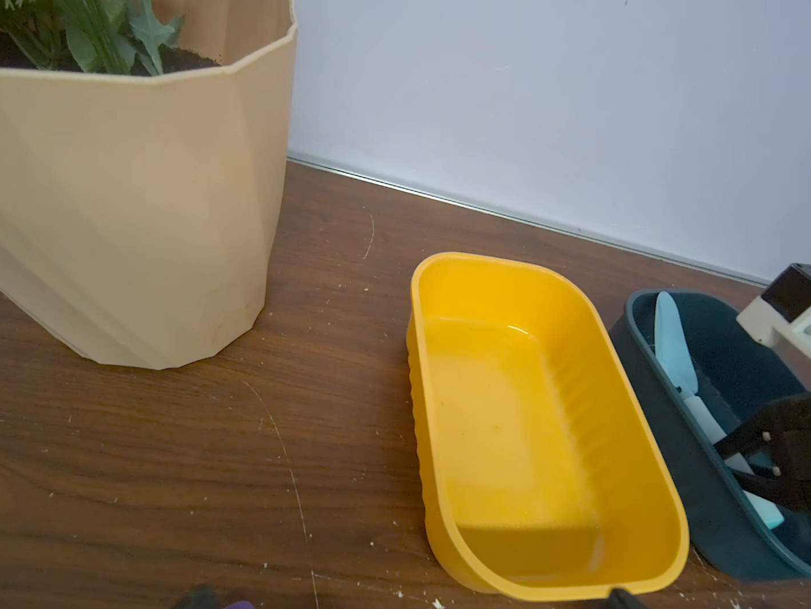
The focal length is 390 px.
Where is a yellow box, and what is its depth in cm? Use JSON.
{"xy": [554, 509], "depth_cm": 29.2}
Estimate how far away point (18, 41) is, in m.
0.194
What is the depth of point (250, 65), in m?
0.158
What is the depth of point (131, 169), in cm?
15.3
